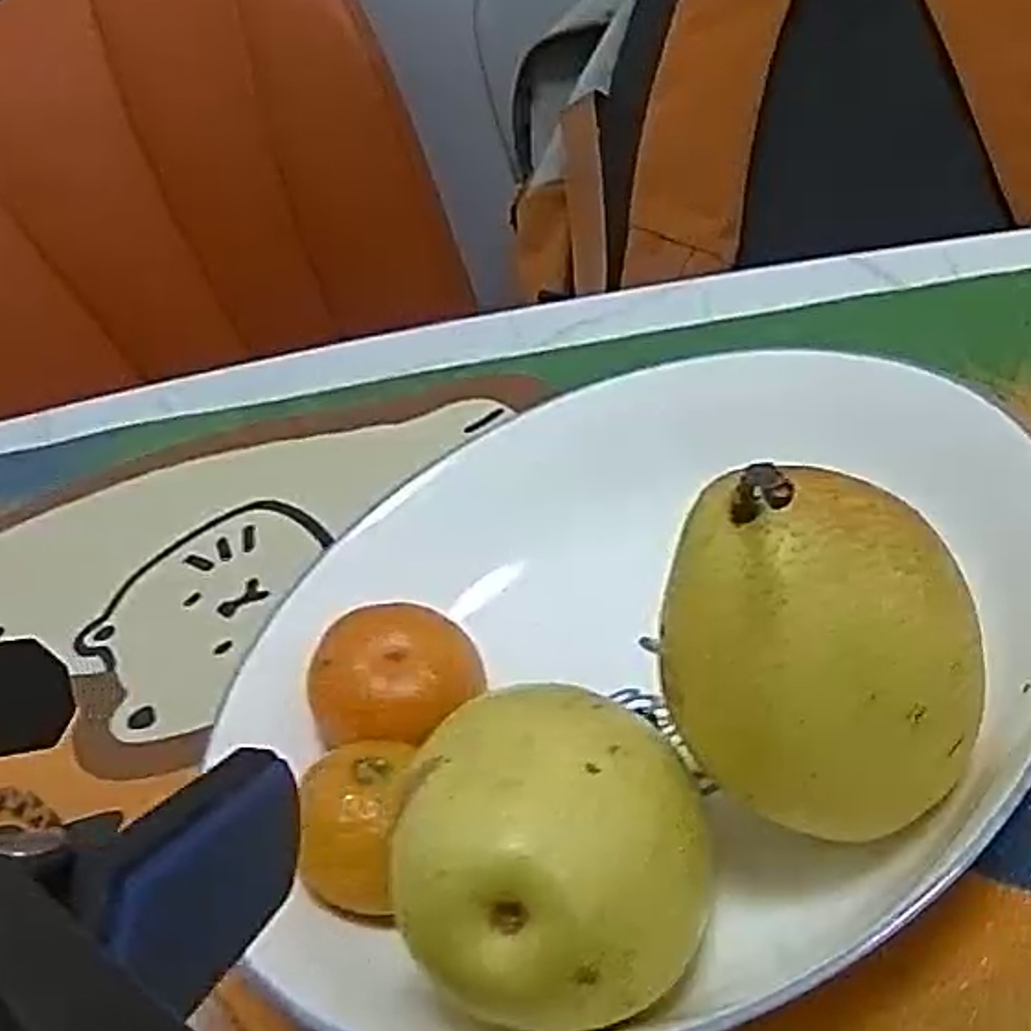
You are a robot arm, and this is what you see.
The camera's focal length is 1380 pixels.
- Scanning the photo from its right edge to its left, does the centre come before or after the pear at pixel (814,636)?
- After.
- Would a person facing the camera need to reach to their left to get the pear at pixel (814,636)?
- Yes.
